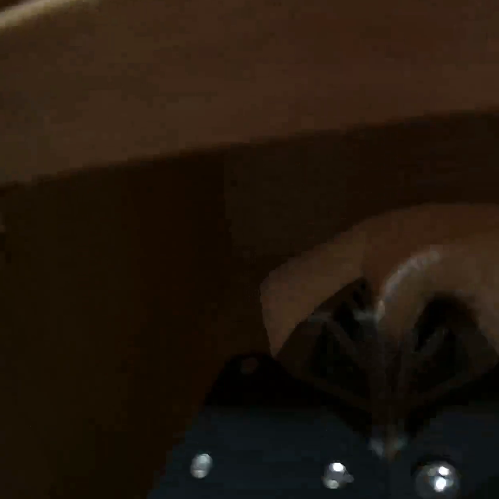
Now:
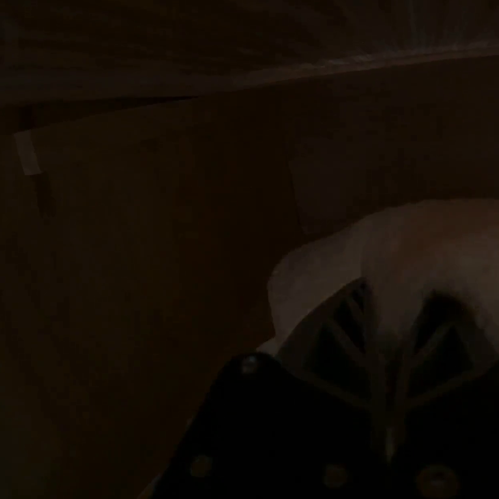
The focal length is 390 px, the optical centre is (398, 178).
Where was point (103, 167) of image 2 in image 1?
[55, 220]
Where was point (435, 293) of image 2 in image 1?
on the gripper
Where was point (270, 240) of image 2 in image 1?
[209, 267]
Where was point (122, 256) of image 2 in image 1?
[75, 294]
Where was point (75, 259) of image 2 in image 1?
[38, 298]
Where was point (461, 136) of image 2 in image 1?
[380, 163]
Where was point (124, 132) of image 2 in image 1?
[70, 187]
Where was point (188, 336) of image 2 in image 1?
[137, 359]
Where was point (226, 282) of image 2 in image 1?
[168, 309]
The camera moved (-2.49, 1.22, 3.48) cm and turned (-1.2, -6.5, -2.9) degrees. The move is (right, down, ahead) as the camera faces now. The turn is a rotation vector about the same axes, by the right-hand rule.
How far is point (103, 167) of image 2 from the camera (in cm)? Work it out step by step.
In image 1: (55, 220)
Lens distortion: too large to triangulate
Depth by eye ≈ 13.9 cm
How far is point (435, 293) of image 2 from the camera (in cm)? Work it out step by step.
In image 1: it moves with the camera, so can't triangulate
Depth by eye ≈ 10.9 cm
